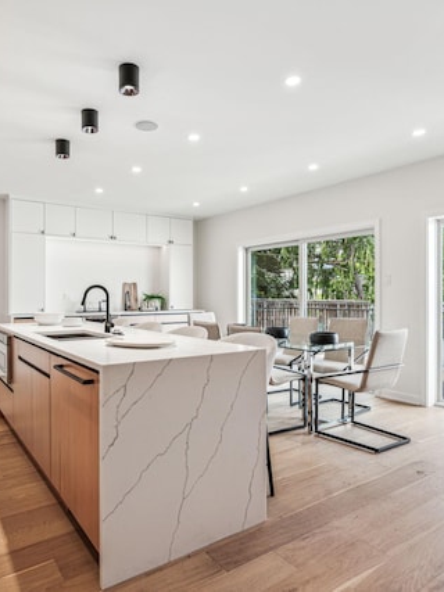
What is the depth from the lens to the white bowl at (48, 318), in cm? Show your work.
Edge pixels: (33, 317), (64, 318)
Physical size across the view: about 27.4 cm
Size in pixels = sqrt((64 - 33)^2 + (318 - 317)^2) = 31 px
Focal length: about 420 px
Depth = focal length * physical size / size in pixels = 420 * 27.4 / 31 = 371.2 cm
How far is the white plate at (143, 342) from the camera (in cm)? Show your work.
Edge pixels: (106, 341), (171, 344)
Physical size across the view: about 33.2 cm
Size in pixels = sqrt((171 - 106)^2 + (344 - 341)^2) = 65 px
Depth = focal length * physical size / size in pixels = 420 * 33.2 / 65 = 214.5 cm
